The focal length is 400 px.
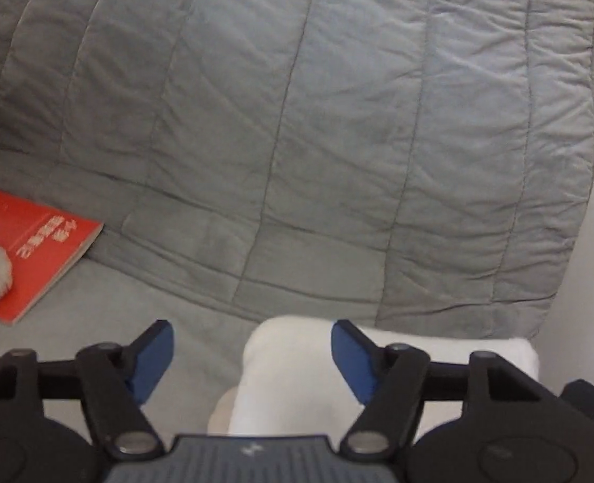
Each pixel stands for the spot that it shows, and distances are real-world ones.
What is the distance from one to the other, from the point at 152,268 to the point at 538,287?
45.2cm

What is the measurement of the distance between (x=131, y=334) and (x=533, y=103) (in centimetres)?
49.5

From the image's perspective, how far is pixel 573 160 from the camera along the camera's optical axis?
393 millimetres

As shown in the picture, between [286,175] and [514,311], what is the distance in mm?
311

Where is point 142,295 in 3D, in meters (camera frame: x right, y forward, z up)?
(-0.147, 0.358, -0.053)

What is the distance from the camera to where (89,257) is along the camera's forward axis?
380 mm

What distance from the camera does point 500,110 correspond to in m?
0.389

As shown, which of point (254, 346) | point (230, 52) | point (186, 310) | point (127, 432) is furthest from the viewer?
point (230, 52)

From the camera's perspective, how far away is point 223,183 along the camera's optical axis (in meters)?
0.425

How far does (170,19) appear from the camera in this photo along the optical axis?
1.325 feet

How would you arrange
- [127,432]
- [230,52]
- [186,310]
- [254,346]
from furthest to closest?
[230,52], [186,310], [254,346], [127,432]

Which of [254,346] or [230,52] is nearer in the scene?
[254,346]

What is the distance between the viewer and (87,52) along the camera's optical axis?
1.346 ft

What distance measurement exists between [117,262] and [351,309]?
0.803ft

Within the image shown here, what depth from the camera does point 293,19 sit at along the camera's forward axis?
0.399 m

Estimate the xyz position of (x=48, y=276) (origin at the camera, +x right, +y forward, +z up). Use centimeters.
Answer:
(-23.4, 32.0, -3.4)

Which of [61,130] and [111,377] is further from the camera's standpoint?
[61,130]

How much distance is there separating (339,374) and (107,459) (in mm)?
173

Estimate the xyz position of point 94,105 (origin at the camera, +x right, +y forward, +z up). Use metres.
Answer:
(-0.246, 0.419, 0.168)

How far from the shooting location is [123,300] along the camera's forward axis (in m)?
0.342

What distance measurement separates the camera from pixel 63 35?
40.9cm

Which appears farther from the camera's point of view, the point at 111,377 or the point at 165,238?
the point at 165,238

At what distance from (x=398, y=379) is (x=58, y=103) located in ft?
1.692
